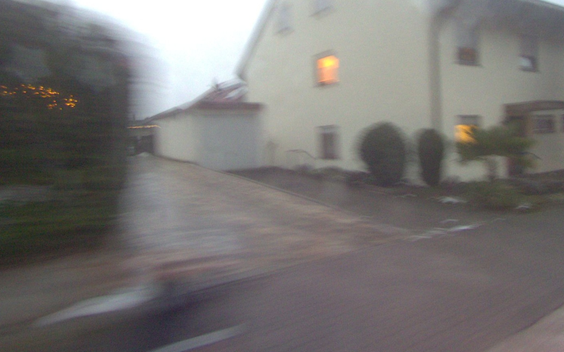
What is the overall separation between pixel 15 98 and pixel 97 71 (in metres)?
0.66

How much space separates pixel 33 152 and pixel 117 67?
105 centimetres

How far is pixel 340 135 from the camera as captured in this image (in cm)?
1525

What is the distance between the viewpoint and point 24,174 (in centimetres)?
320

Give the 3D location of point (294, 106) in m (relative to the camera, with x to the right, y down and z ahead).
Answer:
(0.58, -3.02, 17.84)

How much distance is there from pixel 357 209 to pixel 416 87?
5.47 m

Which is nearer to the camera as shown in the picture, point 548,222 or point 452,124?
point 548,222

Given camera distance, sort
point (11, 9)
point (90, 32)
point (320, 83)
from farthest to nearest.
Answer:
1. point (320, 83)
2. point (90, 32)
3. point (11, 9)

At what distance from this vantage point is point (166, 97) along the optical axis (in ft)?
16.0

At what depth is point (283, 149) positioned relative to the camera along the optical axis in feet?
62.3

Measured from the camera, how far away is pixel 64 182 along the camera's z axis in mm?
3444

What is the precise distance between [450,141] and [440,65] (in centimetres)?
277

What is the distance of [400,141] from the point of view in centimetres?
1034

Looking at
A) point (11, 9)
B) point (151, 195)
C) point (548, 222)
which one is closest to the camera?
point (11, 9)

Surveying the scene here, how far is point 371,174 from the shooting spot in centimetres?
1104

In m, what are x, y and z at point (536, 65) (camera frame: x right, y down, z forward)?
(9.28, -3.86, 14.32)

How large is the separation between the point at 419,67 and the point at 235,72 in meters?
12.9

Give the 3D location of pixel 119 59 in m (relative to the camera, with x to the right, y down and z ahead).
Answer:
(-1.52, -1.05, 3.68)

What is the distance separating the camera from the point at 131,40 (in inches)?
162

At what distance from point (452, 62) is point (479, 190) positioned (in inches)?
182

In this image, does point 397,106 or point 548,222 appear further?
point 397,106

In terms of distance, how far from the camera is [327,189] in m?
10.9
